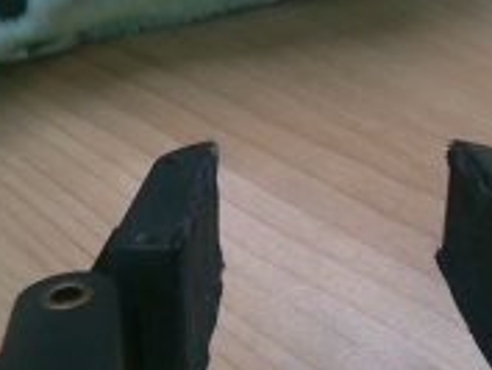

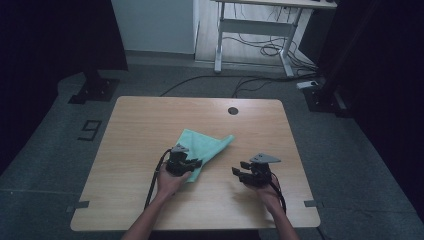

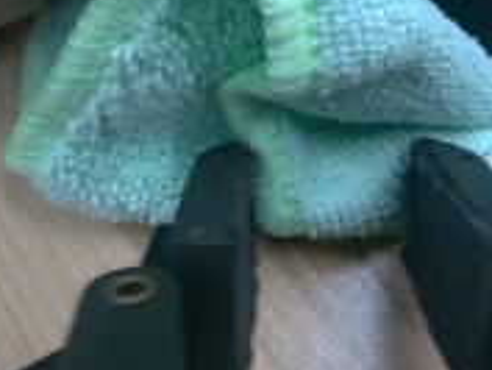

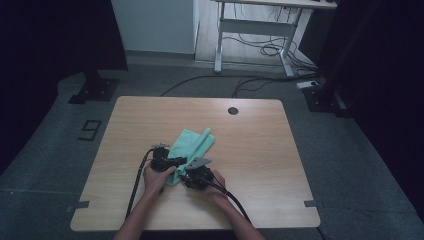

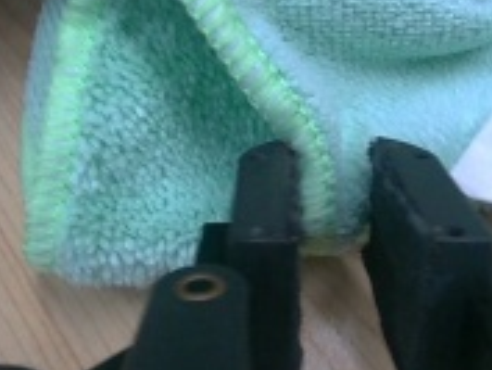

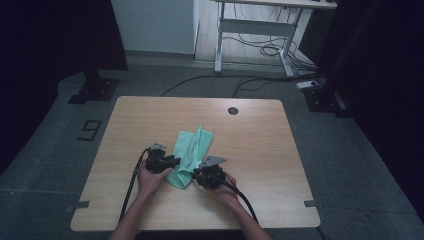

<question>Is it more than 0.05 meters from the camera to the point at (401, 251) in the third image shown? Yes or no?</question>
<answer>Yes.</answer>
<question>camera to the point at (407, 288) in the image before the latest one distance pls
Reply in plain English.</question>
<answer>It's roughly 0.078 meters from the lens.</answer>
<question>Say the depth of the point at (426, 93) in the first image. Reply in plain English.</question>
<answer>0.184 meters from the camera.</answer>
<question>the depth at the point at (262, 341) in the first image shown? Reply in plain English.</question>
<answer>About 0.151 meters.</answer>
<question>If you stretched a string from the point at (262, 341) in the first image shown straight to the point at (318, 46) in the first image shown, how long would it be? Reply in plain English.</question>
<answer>It's about 0.104 meters.</answer>
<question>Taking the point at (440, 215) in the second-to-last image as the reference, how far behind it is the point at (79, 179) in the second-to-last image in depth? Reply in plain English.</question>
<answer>It's 0.027 meters deeper.</answer>
